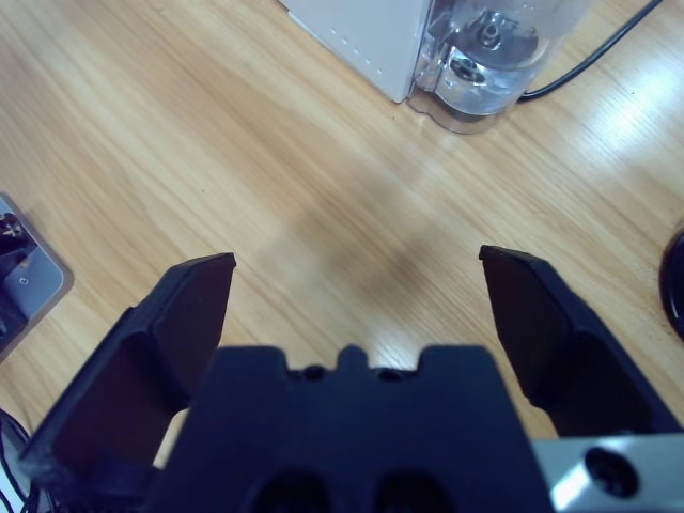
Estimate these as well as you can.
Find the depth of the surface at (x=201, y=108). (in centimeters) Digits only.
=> 25.5
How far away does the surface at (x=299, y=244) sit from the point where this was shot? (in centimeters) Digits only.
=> 24.0
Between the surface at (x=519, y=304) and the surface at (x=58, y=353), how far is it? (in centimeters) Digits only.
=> 30.5
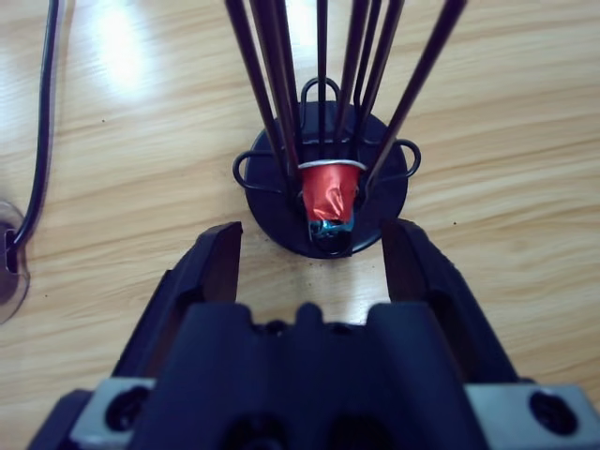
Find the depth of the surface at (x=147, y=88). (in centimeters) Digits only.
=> 21.1
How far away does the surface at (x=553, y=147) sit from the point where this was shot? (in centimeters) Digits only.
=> 19.6
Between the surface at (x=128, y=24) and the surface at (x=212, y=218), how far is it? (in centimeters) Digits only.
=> 17.9
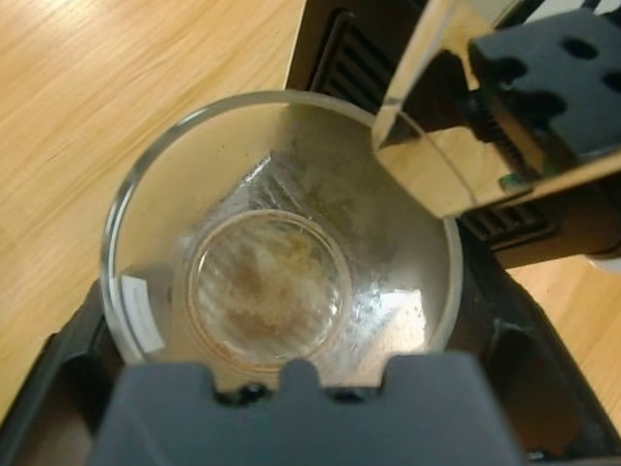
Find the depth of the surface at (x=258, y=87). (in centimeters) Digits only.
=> 20.8
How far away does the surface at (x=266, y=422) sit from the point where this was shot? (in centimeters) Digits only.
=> 4.6
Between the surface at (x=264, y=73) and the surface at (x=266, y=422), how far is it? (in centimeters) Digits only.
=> 19.6
